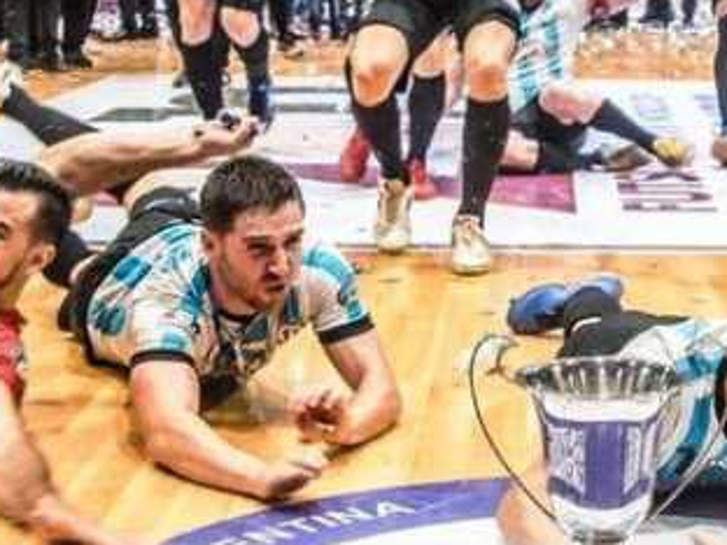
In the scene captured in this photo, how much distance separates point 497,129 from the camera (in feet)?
19.9

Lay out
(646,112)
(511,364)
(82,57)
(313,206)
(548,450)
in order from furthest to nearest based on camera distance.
(82,57), (646,112), (313,206), (511,364), (548,450)

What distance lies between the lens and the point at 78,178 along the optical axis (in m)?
5.38

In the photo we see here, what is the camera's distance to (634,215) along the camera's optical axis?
676 cm

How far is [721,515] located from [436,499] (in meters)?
0.51

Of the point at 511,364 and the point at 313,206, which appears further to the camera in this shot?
the point at 313,206

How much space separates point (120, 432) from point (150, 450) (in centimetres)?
37

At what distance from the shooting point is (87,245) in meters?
5.77

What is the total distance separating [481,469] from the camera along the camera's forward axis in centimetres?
396

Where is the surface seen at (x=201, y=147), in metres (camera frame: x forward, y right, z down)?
(5.14, -0.39, -0.30)

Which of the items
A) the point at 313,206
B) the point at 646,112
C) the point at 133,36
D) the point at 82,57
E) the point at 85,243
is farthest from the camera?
the point at 133,36

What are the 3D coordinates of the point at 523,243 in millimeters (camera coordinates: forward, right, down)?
(6278, 480, -87)

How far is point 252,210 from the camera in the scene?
3.91 metres

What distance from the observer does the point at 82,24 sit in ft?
40.1

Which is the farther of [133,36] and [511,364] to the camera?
[133,36]

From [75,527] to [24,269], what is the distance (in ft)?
2.44

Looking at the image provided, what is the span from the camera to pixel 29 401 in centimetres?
458

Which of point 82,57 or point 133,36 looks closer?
point 82,57

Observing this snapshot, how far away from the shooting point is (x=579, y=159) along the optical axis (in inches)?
305

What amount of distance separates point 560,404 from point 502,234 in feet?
12.4

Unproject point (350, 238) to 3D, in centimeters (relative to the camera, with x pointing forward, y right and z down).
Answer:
(640, -4, -10)

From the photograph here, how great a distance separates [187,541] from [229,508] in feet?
0.72

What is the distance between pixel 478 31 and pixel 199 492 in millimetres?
2541
